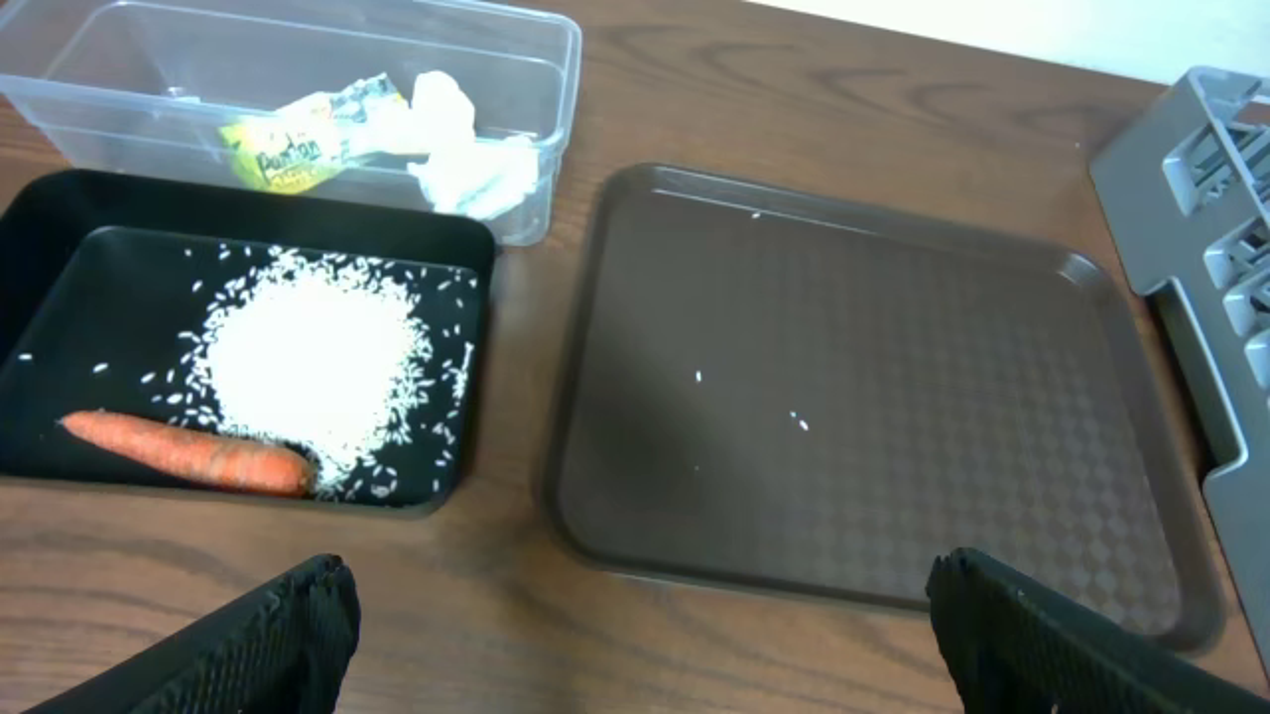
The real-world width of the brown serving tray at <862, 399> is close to 414 mm.
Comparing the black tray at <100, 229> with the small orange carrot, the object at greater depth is the black tray.
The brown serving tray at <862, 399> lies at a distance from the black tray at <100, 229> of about 505 mm.
